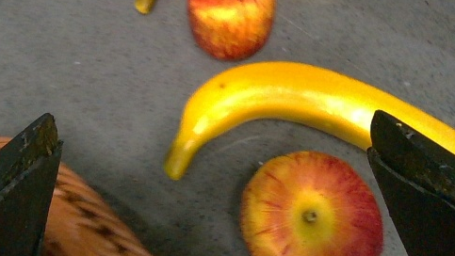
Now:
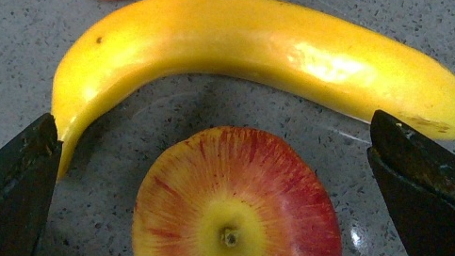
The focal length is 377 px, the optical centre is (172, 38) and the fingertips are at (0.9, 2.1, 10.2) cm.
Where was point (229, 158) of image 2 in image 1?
[314, 167]
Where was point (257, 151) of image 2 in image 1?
[332, 165]
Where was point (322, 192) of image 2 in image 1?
[373, 198]
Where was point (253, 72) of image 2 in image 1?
[327, 123]
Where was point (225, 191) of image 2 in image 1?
[311, 186]
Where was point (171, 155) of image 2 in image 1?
[276, 161]
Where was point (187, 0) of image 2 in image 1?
[285, 67]
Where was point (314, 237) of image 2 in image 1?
[366, 222]
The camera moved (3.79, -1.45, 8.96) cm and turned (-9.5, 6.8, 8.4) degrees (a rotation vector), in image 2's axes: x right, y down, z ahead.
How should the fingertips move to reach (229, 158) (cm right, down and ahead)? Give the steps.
Match in image 1: (314, 167)
Lens distortion: small
With the camera's turn undone = (314, 167) rotated by (9.5, -6.8, -8.4) degrees = (272, 80)
Disparity in y = 80 − 158 = -78 px
Pixels from centre = 80 − 38 = 42 px
Depth = (focal length × move down − pixels from centre × move ahead) ÷ disparity = (377 × (-1.45) − 42 × 8.96) ÷ (-78) = (-546.65 − 376.32) ÷ (-78) = -922.97 ÷ (-78) = 11.8 cm
Right of the camera = (x − centre x) × depth ÷ focal length = (229 − 172) × 11.8 ÷ 377 = 1.8 cm
Down from the camera = (y − centre y) × depth ÷ focal length = (158 − 38) × 11.8 ÷ 377 = 3.8 cm
From the fingertips = (right, down, depth) − fingertips = (1.8, 3.8, 11.8) − (0.9, 2.1, 10.2) = (0.9, 1.7, 1.6) cm
Between the fingers? no
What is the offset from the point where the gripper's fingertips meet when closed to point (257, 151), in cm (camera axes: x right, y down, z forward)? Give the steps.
Match in image 1: (332, 165)
Lens distortion: small
With the camera's turn undone = (332, 165) rotated by (9.5, -6.8, -8.4) degrees = (288, 75)
Disparity in y = 75 − 151 = -76 px
Pixels from centre = 75 − 38 = 37 px
Depth = (focal length × move down − pixels from centre × move ahead) ÷ disparity = (377 × (-1.45) − 37 × 8.96) ÷ (-76) = (-546.65 − 331.52) ÷ (-76) = -878.17 ÷ (-76) = 11.6 cm
Right of the camera = (x − centre x) × depth ÷ focal length = (257 − 172) × 11.6 ÷ 377 = 2.6 cm
Down from the camera = (y − centre y) × depth ÷ focal length = (151 − 38) × 11.6 ÷ 377 = 3.5 cm
From the fingertips = (right, down, depth) − fingertips = (2.6, 3.5, 11.6) − (0.9, 2.1, 10.2) = (1.7, 1.4, 1.4) cm
Between the fingers? no
